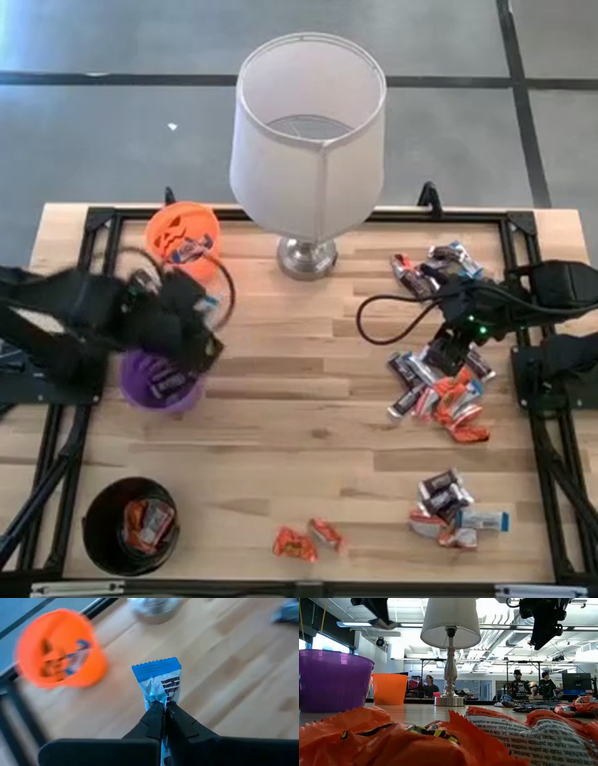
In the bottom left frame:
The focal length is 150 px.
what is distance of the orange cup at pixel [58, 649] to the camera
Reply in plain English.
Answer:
Measured from the camera, the orange cup at pixel [58, 649] is 33.7 cm away.
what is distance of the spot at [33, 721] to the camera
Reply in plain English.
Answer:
Measured from the camera, the spot at [33, 721] is 36.0 cm away.
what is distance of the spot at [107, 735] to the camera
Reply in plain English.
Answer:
Measured from the camera, the spot at [107, 735] is 33.7 cm away.
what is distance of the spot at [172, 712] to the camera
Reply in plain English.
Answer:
Measured from the camera, the spot at [172, 712] is 8.5 cm away.
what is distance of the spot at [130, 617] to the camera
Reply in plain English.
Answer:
Measured from the camera, the spot at [130, 617] is 40.2 cm away.
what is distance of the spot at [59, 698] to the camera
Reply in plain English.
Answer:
Measured from the camera, the spot at [59, 698] is 36.9 cm away.
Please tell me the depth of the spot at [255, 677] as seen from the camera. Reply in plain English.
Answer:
Measured from the camera, the spot at [255, 677] is 33.3 cm away.
